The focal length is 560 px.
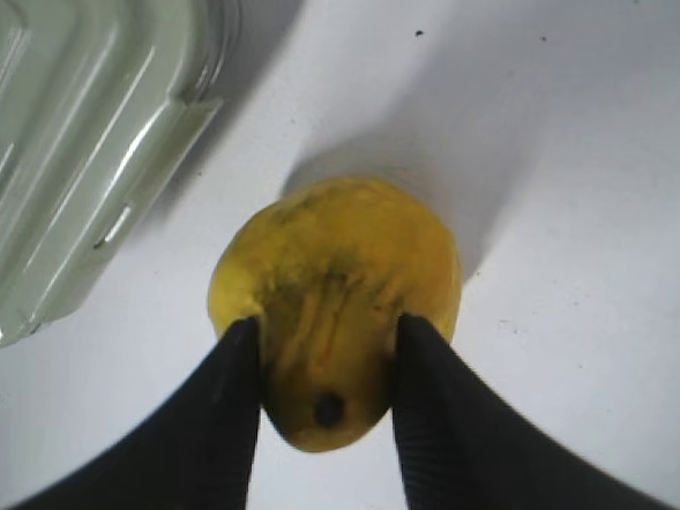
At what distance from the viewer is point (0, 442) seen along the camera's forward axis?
280mm

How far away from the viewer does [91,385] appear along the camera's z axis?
24.9cm

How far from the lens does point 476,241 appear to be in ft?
0.597

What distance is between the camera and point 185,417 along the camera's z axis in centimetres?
8.1

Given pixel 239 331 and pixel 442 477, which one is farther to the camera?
pixel 239 331

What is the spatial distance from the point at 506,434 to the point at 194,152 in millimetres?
152

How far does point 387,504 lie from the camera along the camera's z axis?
229 millimetres

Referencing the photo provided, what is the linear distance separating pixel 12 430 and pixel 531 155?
26.5 centimetres

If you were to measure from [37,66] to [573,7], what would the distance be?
0.448 feet

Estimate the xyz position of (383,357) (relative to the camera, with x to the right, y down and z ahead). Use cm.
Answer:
(0.9, 2.0, 11.4)

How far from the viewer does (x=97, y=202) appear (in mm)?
145

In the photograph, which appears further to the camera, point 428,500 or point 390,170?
point 390,170

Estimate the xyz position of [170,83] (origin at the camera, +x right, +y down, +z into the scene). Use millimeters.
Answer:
(-39, -39, 129)

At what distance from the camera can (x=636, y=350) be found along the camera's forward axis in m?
0.181

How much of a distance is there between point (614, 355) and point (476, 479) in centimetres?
13.7

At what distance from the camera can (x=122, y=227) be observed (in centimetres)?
15.9

